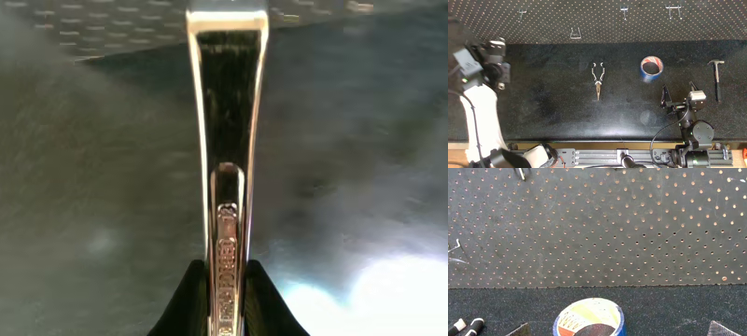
Prompt: Do I correct left or right to get aligned with the tape roll at column 589, row 333?
(A) right (B) left
Response: (B)

Prompt: Suppose you drive the end effector forward by 21 centimetres. Would you still come up short of the tape roll at column 589, row 333?
(A) No (B) Yes
Response: (A)

Prompt: Point the gripper at the tape roll at column 589, row 333: going by the camera picture, up or down?
(A) up (B) down
Response: (B)

